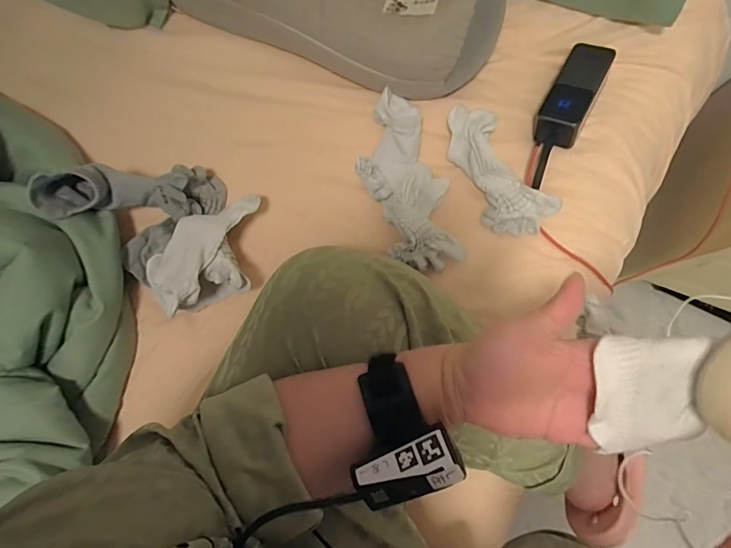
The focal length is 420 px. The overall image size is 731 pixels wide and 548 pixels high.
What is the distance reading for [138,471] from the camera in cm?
25.5

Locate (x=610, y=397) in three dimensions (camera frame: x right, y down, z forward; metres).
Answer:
(0.151, 0.076, 0.257)

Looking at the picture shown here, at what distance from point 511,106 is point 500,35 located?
0.102 metres

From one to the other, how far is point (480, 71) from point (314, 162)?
0.263m

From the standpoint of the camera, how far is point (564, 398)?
0.279 m

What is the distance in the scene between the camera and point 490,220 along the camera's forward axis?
0.531 m

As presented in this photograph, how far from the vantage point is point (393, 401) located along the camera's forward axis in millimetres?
286

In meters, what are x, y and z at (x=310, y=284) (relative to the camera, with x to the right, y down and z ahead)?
(-0.048, 0.010, 0.360)

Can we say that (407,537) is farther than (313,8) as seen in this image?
No

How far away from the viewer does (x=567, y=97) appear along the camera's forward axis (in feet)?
1.720

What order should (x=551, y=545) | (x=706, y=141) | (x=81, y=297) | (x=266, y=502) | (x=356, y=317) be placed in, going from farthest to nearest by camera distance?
(x=706, y=141) → (x=551, y=545) → (x=81, y=297) → (x=356, y=317) → (x=266, y=502)

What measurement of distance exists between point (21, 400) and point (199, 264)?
229 mm

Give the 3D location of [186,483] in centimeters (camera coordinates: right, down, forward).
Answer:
(-11.3, 13.2, 26.2)

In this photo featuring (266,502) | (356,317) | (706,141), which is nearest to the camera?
(266,502)

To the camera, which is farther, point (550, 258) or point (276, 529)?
point (550, 258)

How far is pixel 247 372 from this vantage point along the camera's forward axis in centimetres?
36.7

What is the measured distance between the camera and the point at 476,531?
0.500 meters

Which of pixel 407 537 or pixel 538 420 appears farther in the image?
pixel 407 537

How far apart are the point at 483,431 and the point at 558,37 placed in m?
0.538

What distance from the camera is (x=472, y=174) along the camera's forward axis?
53.4 centimetres

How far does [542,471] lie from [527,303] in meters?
0.204

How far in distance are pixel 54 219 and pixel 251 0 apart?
378mm

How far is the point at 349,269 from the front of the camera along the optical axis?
0.376 meters
